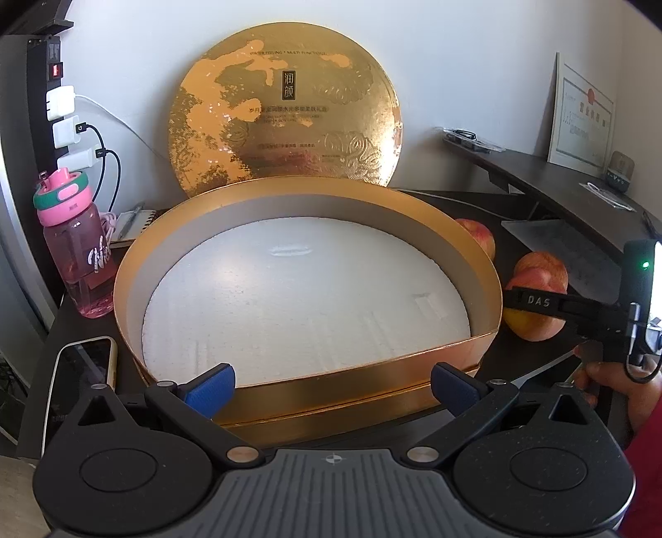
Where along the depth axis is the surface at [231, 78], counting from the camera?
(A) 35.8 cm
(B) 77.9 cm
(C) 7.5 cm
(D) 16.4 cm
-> A
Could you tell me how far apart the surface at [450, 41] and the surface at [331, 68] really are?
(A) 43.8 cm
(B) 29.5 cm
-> B
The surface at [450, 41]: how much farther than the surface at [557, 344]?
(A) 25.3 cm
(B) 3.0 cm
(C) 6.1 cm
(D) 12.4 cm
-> D
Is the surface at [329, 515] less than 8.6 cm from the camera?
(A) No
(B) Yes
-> B
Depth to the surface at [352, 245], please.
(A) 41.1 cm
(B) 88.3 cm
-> A
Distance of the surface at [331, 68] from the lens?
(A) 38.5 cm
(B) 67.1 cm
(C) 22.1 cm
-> A
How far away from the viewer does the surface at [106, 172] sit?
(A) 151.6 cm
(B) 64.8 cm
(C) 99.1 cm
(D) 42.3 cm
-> D
